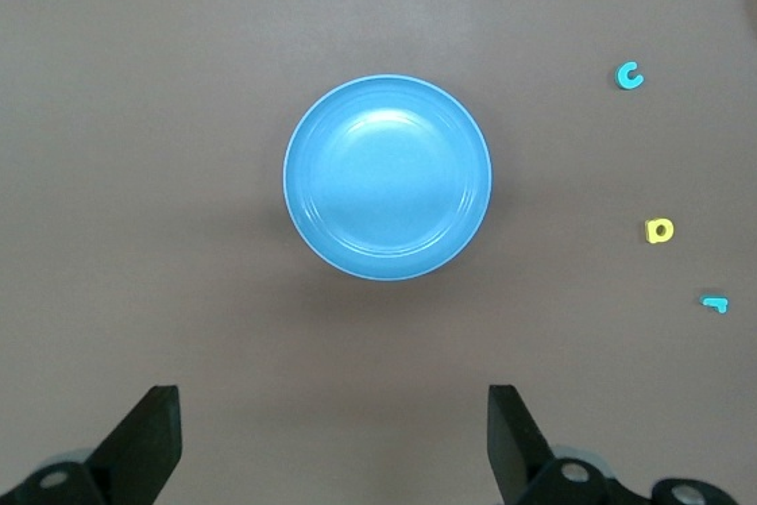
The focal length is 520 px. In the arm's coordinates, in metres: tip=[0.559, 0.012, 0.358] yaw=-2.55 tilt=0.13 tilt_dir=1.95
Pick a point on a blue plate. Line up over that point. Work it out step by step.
Blue plate: at (386, 177)
Going straight down, the gripper lands at: (367, 184)
Error right in the image ≈ 0.017 m
Error up in the image ≈ 0.006 m
Image right, in the arm's axes = (cos(yaw), sin(yaw)) = (cos(-2.55), sin(-2.55)) = (-0.830, -0.558)
Image up, in the arm's axes = (-sin(yaw), cos(yaw)) = (0.558, -0.830)
Move = error right * image right + error up * image up = 0.017 * (-0.830, -0.558) + 0.006 * (0.558, -0.830) = (-0.011, -0.014) m
Goal = tip + move = (0.559, 0.012) + (-0.011, -0.014) = (0.548, -0.002) m
Length of the move = sqrt((-0.011)^2 + (-0.014)^2) = 0.018 m
Lined up before the move (within 0.02 m)? 0.018 < 0.02, so yes
